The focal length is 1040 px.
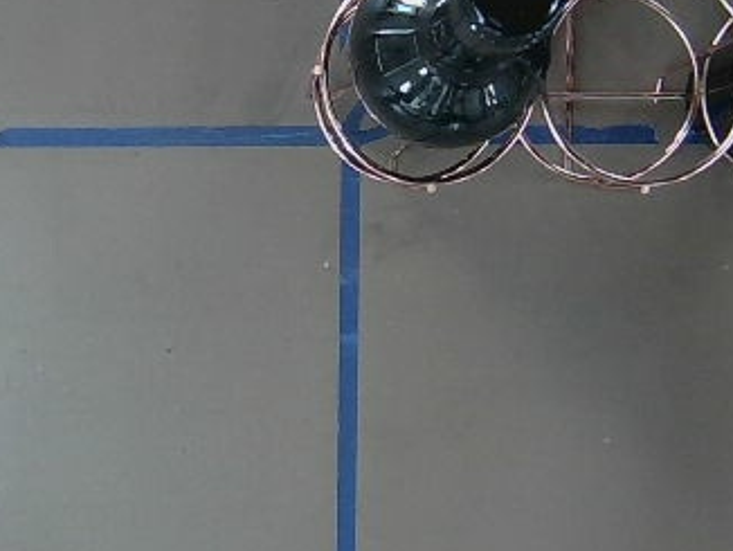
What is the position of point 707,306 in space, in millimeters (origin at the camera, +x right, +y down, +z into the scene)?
(175, 16, 548)

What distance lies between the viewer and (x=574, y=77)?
0.531m

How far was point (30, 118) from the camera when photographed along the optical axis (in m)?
0.511

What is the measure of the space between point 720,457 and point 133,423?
0.307m

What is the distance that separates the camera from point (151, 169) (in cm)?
51.9

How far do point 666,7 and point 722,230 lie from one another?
11.6 cm

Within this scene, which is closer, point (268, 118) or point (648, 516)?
point (268, 118)

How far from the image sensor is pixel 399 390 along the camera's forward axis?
54.1cm

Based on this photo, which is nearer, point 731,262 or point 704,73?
point 704,73

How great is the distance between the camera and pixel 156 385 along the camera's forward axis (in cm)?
53.1

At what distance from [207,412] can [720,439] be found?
10.53 inches

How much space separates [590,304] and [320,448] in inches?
6.21

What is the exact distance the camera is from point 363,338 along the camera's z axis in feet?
1.761

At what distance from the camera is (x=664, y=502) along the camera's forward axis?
558 millimetres

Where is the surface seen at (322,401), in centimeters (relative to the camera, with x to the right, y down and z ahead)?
(-2.3, 6.5, 53.9)

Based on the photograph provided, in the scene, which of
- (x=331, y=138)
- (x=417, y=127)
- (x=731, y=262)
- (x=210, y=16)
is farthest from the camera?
(x=731, y=262)

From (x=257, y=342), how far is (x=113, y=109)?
0.457 ft

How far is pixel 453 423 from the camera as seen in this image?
545 millimetres

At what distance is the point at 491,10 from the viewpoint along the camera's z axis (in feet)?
0.889

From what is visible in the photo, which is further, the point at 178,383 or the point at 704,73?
the point at 178,383

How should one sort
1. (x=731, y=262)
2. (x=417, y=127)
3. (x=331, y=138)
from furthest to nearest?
(x=731, y=262) → (x=331, y=138) → (x=417, y=127)

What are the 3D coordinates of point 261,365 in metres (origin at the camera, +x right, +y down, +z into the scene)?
(-0.054, 0.046, 0.534)

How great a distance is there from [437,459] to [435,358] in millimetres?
54
